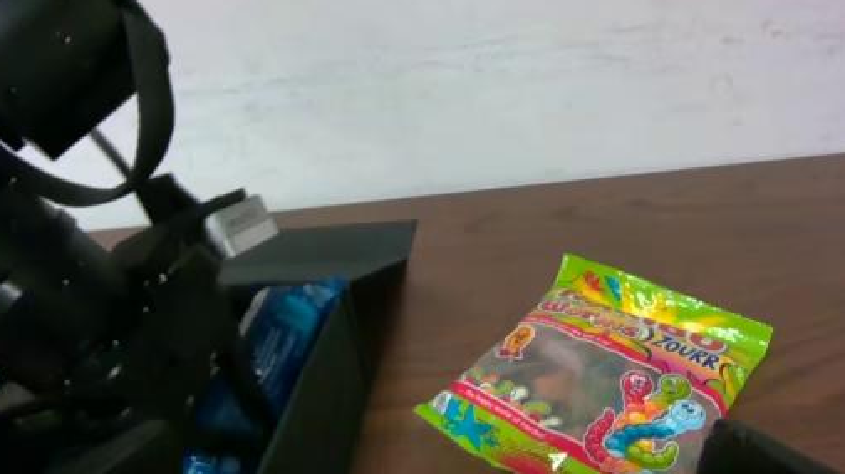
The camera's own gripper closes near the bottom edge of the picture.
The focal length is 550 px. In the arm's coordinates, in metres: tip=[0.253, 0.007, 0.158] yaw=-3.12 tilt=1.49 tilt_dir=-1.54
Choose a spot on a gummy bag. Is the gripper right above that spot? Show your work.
Gummy bag: pixel (589, 402)
Spot straight below the gripper: below the picture
Error right in the picture ≈ 0.061 m
Error up in the picture ≈ 0.152 m
Picture right, in the arm's axes = (cos(yaw), sin(yaw)) = (cos(-3.12), sin(-3.12)) = (-1.000, -0.022)
Picture up, in the arm's axes = (-sin(yaw), cos(yaw)) = (0.022, -1.000)
Move = error right × picture right + error up × picture up = 0.061 × (-1.000, -0.022) + 0.152 × (0.022, -1.000) = (-0.058, -0.153) m
New position = tip + move = (0.253, 0.007) + (-0.058, -0.153) = (0.195, -0.146) m
Distance to move = √((-0.058)² + (-0.153)²) = 0.164 m
Lined up (within 0.02 m)? 0.164 ≥ 0.02, so no
